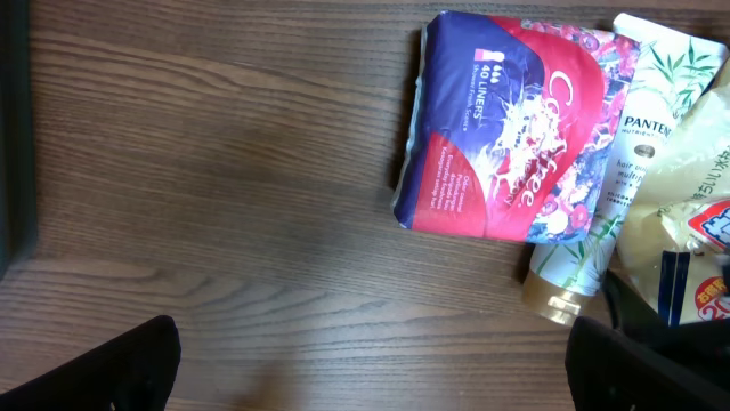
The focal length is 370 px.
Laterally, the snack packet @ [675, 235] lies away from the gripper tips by 23.3 cm right.
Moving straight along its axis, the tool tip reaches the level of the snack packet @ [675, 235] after 16.8 cm.
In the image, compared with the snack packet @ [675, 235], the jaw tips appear lower.
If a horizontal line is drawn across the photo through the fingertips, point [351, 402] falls below it.
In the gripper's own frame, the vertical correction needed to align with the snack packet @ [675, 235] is 6.9 cm down.
